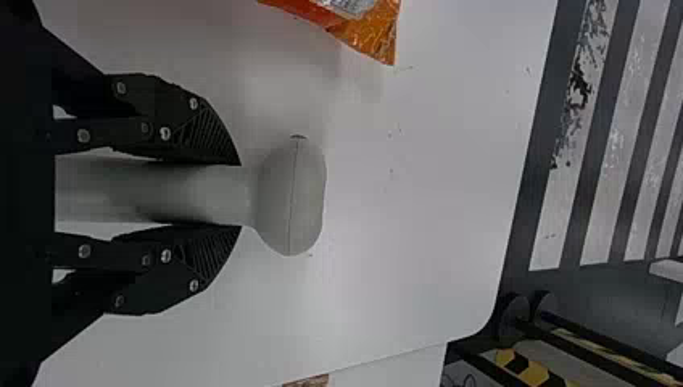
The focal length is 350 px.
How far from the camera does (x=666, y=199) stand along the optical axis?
3485mm

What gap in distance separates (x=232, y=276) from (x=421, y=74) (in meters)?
0.226

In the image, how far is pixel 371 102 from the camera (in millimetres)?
281

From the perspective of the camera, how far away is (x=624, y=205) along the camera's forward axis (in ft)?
9.292

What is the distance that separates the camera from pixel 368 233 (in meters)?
0.302

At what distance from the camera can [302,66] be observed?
0.241 m

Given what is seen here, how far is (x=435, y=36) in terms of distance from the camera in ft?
1.016

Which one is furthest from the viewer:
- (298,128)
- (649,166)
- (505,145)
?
(649,166)

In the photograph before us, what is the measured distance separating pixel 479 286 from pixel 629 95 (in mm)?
2928

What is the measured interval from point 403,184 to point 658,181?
13.455ft

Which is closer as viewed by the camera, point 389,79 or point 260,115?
point 260,115

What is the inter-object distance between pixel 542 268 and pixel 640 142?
159.5cm

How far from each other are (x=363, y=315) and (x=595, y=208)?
9.248 ft

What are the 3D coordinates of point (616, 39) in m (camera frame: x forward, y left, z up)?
(2.240, -1.739, 0.986)

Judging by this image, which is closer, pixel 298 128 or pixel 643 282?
pixel 298 128

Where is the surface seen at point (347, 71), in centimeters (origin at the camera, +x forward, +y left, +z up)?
(26.4, 0.0, 9.1)

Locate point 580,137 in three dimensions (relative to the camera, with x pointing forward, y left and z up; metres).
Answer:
(2.183, -1.470, 0.341)

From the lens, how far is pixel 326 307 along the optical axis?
291 millimetres

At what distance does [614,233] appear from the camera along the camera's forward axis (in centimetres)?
282.3

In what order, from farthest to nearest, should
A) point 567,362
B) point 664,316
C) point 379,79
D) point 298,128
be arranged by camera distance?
point 664,316, point 567,362, point 379,79, point 298,128

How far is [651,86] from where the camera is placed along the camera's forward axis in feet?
8.965

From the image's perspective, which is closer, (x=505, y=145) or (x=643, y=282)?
(x=505, y=145)

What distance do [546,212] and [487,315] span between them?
1.937 m
